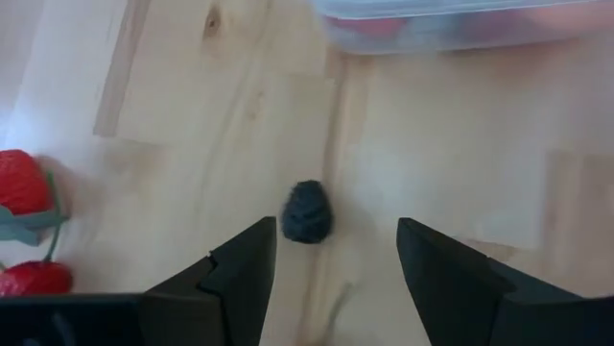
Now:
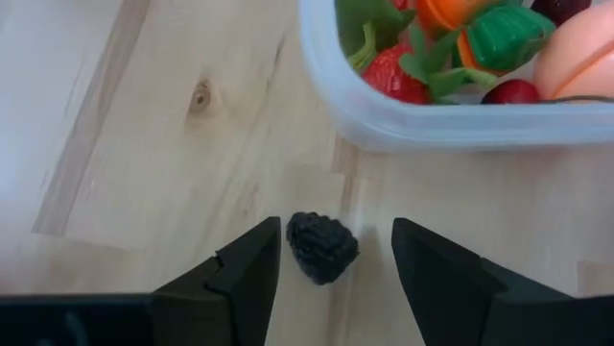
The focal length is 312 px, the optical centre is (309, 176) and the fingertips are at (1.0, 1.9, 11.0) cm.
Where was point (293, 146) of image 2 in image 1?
[290, 58]
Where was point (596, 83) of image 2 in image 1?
out of view
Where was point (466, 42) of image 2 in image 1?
out of view
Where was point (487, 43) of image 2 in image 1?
out of view
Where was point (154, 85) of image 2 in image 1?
[174, 14]
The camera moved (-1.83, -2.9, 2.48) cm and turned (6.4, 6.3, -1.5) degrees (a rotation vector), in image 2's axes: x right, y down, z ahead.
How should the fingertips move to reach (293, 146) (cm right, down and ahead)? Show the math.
Same point in image 1: (290, 58)
Lens distortion: small
Without the rotation = (290, 58) rotated by (-6.4, -6.3, 1.5) degrees = (259, 94)
Disparity in y = 94 - 146 = -52 px
Pixels from centre = 94 - 176 = -82 px
Depth = (focal length * move down - pixels from centre * move ahead) / disparity = (312 * (-2.9) - (-82) * 2.48) / (-52) = (-904.8 - (-203.36)) / (-52) = -701.44 / (-52) = 13.5 cm
Right of the camera = (x - centre x) * depth / focal length = (293 - 309) * 13.5 / 312 = -0.7 cm
Down from the camera = (y - centre y) * depth / focal length = (146 - 176) * 13.5 / 312 = -1.3 cm
From the fingertips = (right, down, depth) - fingertips = (-0.7, -1.3, 13.5) - (1.0, 1.9, 11.0) = (-1.7, -3.2, 2.5) cm
If I closed now, would that point be between the fingertips? no
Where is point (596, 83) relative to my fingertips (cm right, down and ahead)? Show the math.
Same point in image 1: out of view, so can't triangulate
Estimated depth ~ 10.7 cm
Right of the camera ~ 10.0 cm
Down from the camera ~ -3.2 cm
From the fingertips = (right, down, depth) - fingertips = (10.0, -3.2, 10.7) - (1.0, 1.9, 11.0) = (9.0, -5.1, -0.3) cm
If I closed now, would that point be between the fingertips? no
